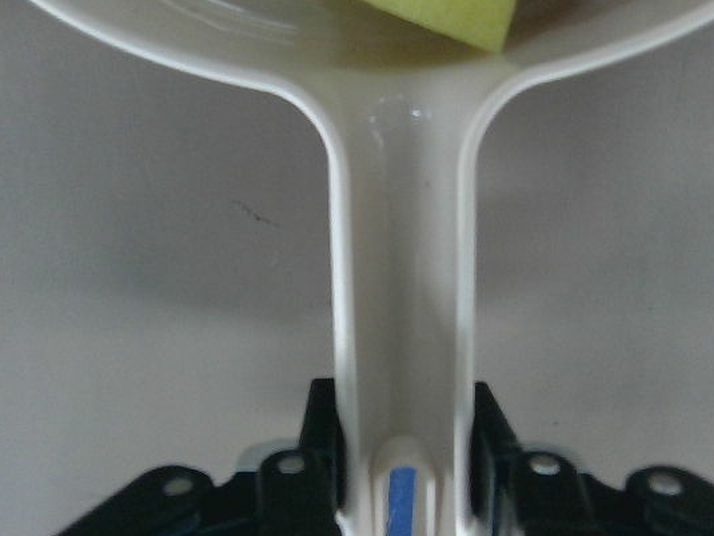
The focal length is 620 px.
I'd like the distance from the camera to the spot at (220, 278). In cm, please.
19.6 centimetres
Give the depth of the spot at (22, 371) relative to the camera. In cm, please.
19.8 centimetres
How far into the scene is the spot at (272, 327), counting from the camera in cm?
20.0 centimetres
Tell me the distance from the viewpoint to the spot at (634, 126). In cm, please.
19.0 centimetres
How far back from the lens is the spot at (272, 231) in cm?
19.3 centimetres
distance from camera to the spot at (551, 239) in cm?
19.7 centimetres
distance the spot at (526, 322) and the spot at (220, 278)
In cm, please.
10.0 centimetres
